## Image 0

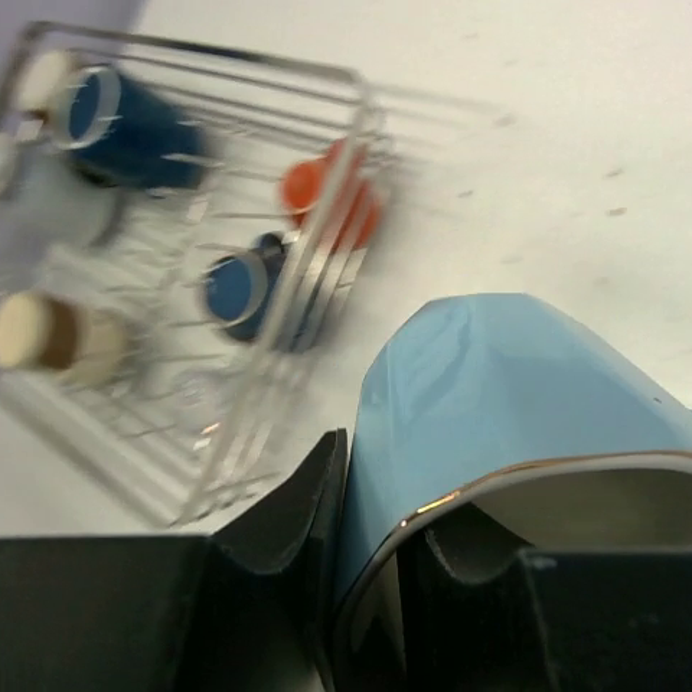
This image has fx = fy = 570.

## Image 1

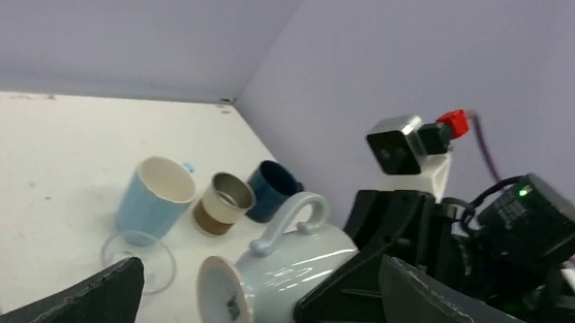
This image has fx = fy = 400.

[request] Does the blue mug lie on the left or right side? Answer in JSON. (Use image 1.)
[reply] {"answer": "left"}
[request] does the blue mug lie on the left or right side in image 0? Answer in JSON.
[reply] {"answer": "left"}
